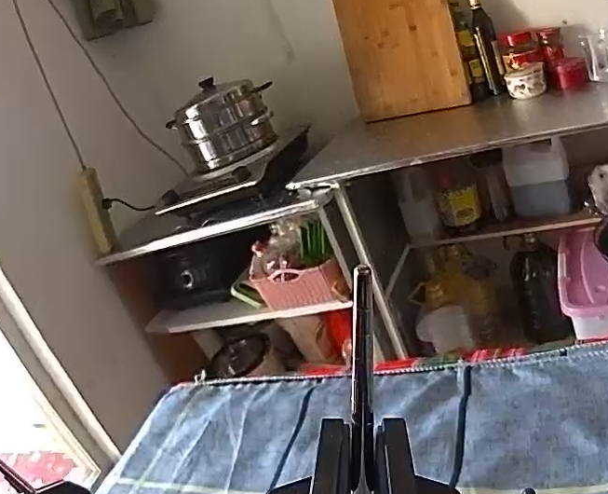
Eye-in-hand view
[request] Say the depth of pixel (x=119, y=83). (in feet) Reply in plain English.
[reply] The camera sees pixel (x=119, y=83) at a depth of 5.6 feet.
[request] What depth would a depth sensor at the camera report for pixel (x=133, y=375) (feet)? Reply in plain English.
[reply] The distance between the lens and pixel (x=133, y=375) is 5.3 feet.
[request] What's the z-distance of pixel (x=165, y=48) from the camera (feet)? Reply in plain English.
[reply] The distance from the camera to pixel (x=165, y=48) is 5.6 feet.
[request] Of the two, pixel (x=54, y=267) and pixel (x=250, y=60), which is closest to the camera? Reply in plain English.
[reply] Between pixel (x=250, y=60) and pixel (x=54, y=267), the nearer to the camera turns out to be pixel (x=54, y=267).
